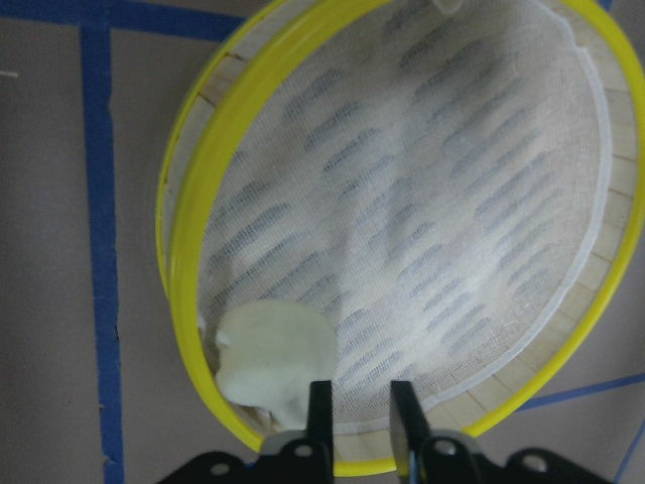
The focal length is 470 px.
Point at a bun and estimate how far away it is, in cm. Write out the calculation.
Pixel: (273, 360)
Edge pixels: (244, 405), (301, 304)
Size in the image = √((301 − 244)² + (405 − 304)²) = 116 px
Real size ≈ 4.9 cm
Depth = focal length × real size / size in the image = 470 × 4.9 / 116 = 19.9 cm
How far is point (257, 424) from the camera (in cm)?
19.6
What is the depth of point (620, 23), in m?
0.255
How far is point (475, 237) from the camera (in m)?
0.239
